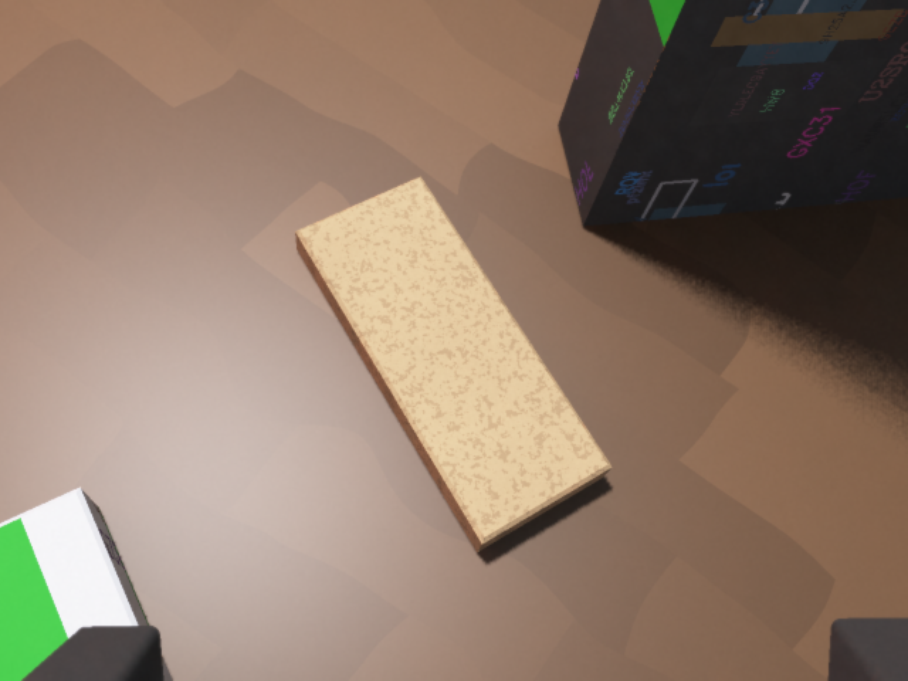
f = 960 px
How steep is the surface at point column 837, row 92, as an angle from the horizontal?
Around 90°
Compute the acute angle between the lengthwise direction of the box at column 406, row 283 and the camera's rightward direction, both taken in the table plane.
Around 59°
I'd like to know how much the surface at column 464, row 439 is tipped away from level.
Around 0°
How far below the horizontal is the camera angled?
Around 66°
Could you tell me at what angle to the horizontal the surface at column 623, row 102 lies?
Around 90°
